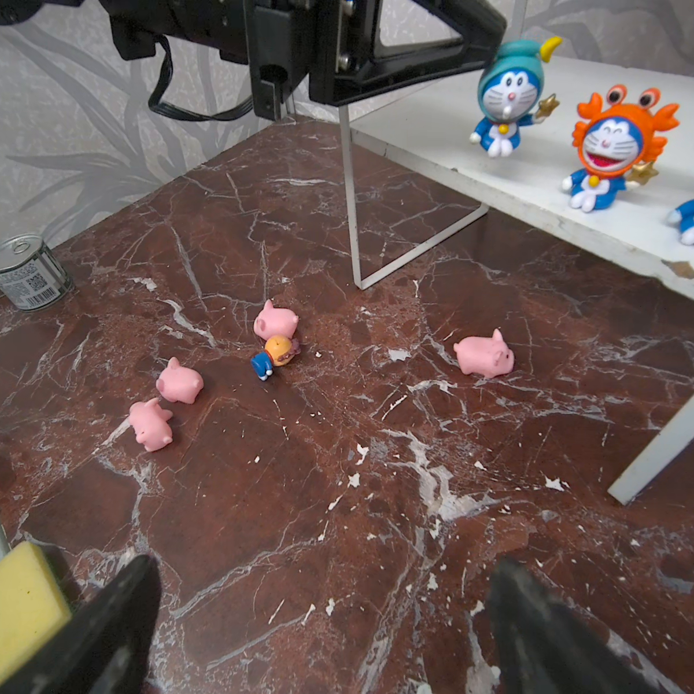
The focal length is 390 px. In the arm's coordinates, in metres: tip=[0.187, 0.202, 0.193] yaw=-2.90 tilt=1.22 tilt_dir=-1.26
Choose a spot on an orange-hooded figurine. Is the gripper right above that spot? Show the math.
Orange-hooded figurine: at (609, 140)
Spot straight below the gripper: (368, 670)
Error right in the image ≈ 0.140 m
Error up in the image ≈ 0.161 m
Image right, in the arm's axes = (cos(yaw), sin(yaw)) = (cos(-2.90), sin(-2.90)) = (-0.971, -0.239)
Image up, in the arm's axes = (-sin(yaw), cos(yaw)) = (0.239, -0.971)
Move = error right × image right + error up × image up = 0.140 × (-0.971, -0.239) + 0.161 × (0.239, -0.971) = (-0.097, -0.190) m
New position = tip + move = (0.187, 0.202) + (-0.097, -0.190) = (0.090, 0.012) m
Length of the move = √((-0.097)² + (-0.190)²) = 0.213 m
Lined up (within 0.02 m)? 0.213 ≥ 0.02, so no
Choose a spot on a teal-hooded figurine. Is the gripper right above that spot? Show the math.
Teal-hooded figurine: at (512, 91)
Spot straight below the gripper: (368, 670)
Error right in the image ≈ 0.099 m
Error up in the image ≈ 0.179 m
Image right, in the arm's axes = (cos(yaw), sin(yaw)) = (cos(-2.90), sin(-2.90)) = (-0.971, -0.239)
Image up, in the arm's axes = (-sin(yaw), cos(yaw)) = (0.239, -0.971)
Move = error right × image right + error up × image up = 0.099 × (-0.971, -0.239) + 0.179 × (0.239, -0.971) = (-0.053, -0.197) m
New position = tip + move = (0.187, 0.202) + (-0.053, -0.197) = (0.134, 0.005) m
Length of the move = √((-0.053)² + (-0.197)²) = 0.204 m
Lined up (within 0.02 m)? 0.204 ≥ 0.02, so no
